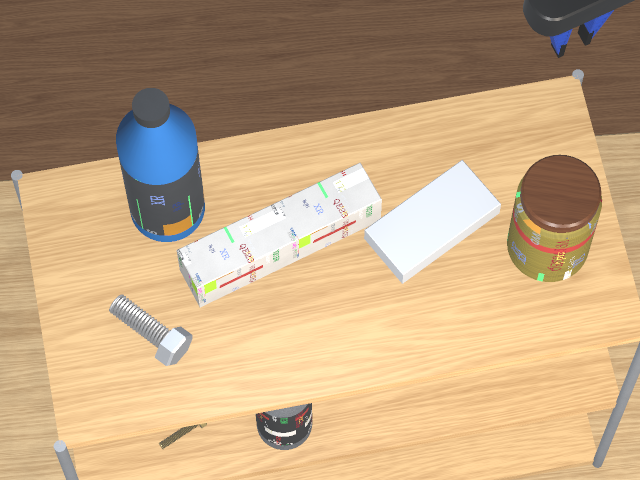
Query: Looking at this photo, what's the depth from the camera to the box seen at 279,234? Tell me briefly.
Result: That's 6.2 feet.
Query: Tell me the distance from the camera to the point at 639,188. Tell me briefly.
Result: About 7.8 feet from the camera.
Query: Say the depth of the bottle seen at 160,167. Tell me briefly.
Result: 5.9 feet.
